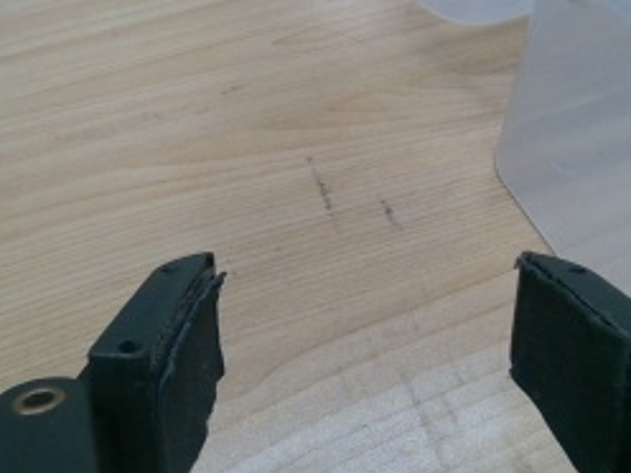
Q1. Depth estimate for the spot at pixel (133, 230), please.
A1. ~8.5 in.

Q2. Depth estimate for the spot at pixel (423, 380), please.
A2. ~6.9 in.

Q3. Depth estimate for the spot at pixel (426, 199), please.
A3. ~8.6 in.

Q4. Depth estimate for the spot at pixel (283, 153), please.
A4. ~9.3 in.

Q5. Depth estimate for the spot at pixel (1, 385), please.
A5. ~7.1 in.

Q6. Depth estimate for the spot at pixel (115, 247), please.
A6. ~8.3 in.

